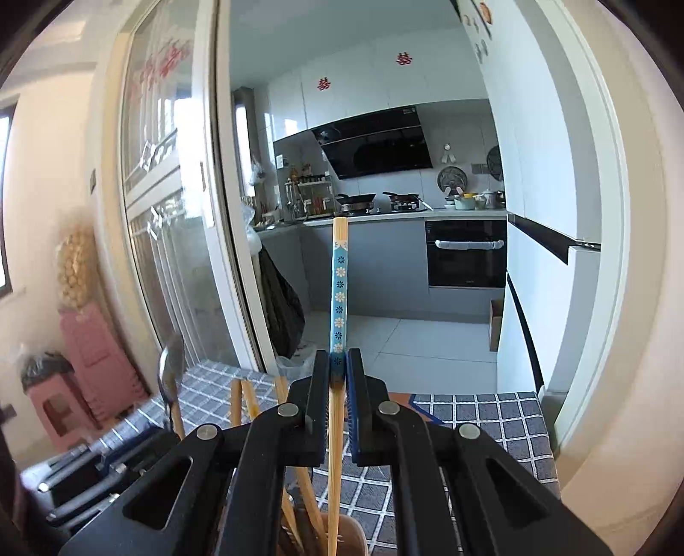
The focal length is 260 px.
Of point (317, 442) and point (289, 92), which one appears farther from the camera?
point (289, 92)

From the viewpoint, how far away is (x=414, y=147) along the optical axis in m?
1.85

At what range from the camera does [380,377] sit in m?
1.37

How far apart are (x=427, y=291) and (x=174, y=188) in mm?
1654

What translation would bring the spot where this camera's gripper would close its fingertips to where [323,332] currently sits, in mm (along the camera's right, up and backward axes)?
(-84, -261, -1833)

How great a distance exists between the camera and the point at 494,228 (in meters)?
1.42

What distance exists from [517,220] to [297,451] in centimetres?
102.2

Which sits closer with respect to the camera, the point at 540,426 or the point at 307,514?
the point at 307,514

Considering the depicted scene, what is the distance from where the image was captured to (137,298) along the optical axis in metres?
0.89

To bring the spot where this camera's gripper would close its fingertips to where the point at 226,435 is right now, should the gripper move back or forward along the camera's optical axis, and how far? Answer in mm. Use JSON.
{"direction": "back", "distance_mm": 60}

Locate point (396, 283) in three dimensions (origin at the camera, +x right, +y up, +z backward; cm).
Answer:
(44.5, 6.6, -188.1)

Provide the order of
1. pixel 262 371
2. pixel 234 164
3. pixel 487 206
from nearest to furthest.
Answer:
pixel 234 164, pixel 262 371, pixel 487 206

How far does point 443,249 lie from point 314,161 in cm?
153.8

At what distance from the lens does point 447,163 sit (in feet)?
6.00

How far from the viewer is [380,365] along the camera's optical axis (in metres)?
1.47

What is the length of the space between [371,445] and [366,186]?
2394 mm

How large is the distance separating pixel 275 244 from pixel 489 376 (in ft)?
5.68

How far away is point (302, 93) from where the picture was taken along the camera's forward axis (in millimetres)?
1785

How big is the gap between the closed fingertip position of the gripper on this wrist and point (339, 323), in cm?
2.2

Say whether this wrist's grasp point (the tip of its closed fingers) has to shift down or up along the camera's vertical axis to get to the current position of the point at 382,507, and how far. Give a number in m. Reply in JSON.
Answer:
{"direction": "down", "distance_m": 0.218}

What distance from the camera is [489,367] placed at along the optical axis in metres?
1.24

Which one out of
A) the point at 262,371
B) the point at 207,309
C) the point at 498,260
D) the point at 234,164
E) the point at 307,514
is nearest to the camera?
the point at 307,514

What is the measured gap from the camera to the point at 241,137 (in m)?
2.10

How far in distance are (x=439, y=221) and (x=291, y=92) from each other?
5.624ft

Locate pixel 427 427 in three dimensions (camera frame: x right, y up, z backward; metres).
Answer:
(0.030, -0.043, -0.072)

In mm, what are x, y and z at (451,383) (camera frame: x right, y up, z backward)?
(596, -466, -1199)

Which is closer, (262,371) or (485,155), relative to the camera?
(262,371)
